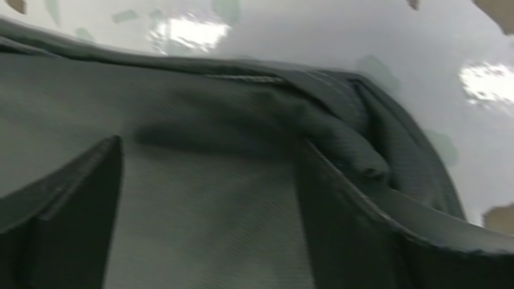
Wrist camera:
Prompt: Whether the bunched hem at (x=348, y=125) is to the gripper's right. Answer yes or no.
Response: Yes

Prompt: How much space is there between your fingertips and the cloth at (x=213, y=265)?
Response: The fingertips are 6.5 centimeters from the cloth at (x=213, y=265).

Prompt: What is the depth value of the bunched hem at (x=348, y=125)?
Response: Approximately 13.6 centimeters.

